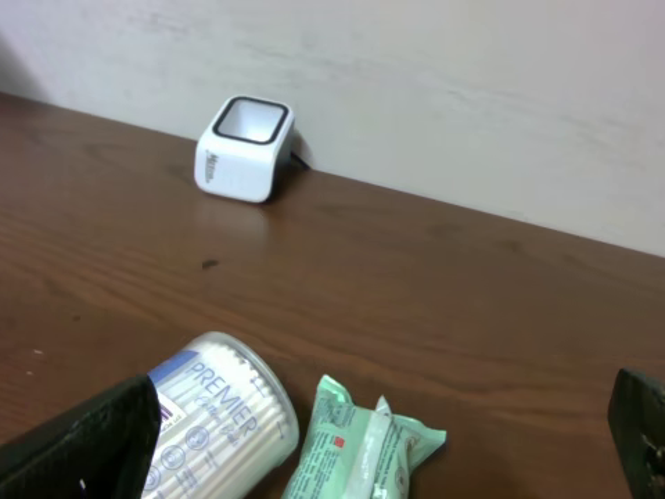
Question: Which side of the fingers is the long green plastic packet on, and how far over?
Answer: 0.005 m to the left.

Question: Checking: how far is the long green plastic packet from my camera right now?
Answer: 0.237 m.

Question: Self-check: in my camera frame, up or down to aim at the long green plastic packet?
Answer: Down.

